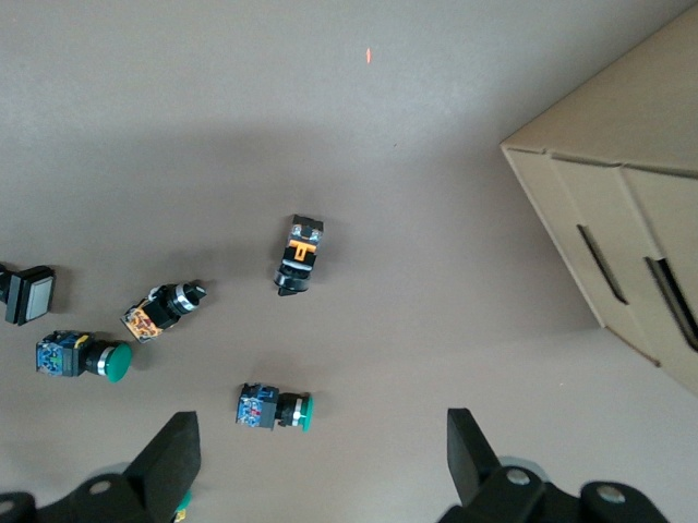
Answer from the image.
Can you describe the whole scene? Several small black parts, some with green caps and some with blue or orange sections, lie scattered on a grey surface. A tan box with dark slots sits at the right. Black gripper fingers reach in from the bottom edge.
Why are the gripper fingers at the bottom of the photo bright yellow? They aren't yellow; the gripper fingers are black.
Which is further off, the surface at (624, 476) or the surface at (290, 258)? surface at (624, 476)
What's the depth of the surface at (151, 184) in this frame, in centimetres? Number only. 39.0
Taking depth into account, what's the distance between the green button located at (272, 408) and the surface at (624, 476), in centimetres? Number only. 46.7
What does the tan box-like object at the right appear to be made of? It appears to be made of cardboard.
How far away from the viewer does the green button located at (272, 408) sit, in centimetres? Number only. 44.2
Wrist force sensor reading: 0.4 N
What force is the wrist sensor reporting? The wrist sensor is reporting 0.4 N.
